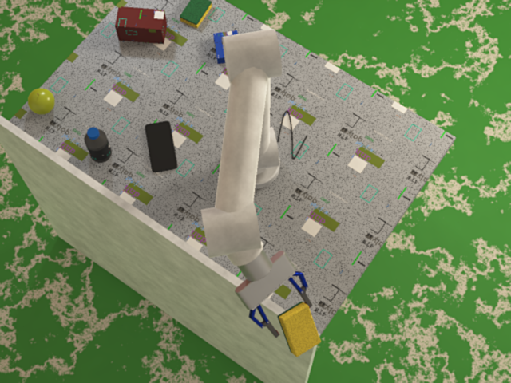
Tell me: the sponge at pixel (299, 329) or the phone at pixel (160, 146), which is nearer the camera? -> the sponge
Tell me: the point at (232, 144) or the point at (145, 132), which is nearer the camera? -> the point at (232, 144)
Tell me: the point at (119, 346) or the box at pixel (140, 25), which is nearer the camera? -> the box at pixel (140, 25)
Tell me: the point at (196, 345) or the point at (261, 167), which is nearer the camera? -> the point at (261, 167)
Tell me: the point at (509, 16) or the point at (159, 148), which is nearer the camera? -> the point at (159, 148)
